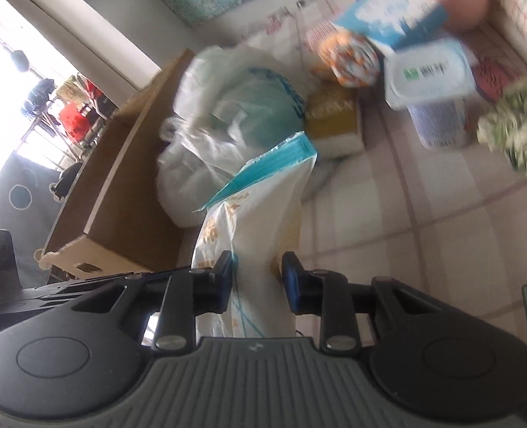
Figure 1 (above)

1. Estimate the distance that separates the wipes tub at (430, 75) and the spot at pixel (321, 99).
5.2 in
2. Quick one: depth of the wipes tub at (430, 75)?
6.5 in
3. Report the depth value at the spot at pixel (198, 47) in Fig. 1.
70.3 in
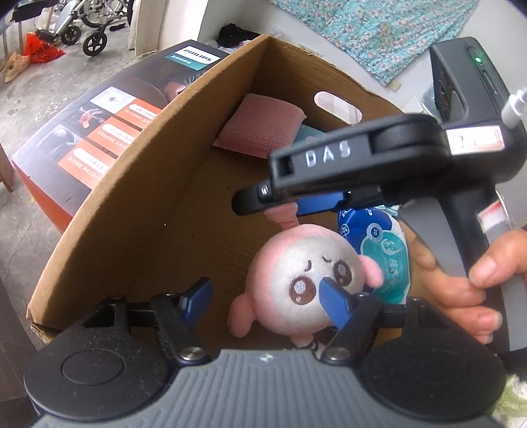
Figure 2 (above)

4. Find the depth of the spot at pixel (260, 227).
9.7 in
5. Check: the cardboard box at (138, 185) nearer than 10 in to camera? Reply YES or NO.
YES
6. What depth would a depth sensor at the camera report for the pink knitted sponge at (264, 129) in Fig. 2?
10.6 in
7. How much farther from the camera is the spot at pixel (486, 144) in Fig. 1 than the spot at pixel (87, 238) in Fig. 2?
3.4 in
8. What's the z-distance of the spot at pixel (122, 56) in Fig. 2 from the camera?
39.9 in
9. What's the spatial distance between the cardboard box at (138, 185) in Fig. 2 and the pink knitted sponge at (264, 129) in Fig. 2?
7.1 in
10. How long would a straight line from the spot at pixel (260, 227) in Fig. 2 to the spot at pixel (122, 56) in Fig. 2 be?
59.3 in
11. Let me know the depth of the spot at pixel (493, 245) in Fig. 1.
5.8 in
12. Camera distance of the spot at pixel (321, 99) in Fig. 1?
11.1 in
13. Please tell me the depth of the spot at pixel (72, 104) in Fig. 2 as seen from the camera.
11.2 in
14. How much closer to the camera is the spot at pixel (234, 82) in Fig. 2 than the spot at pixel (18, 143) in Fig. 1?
61.6 in
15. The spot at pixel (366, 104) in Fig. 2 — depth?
12.4 in
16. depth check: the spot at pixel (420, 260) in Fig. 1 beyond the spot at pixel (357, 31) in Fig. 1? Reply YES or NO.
NO
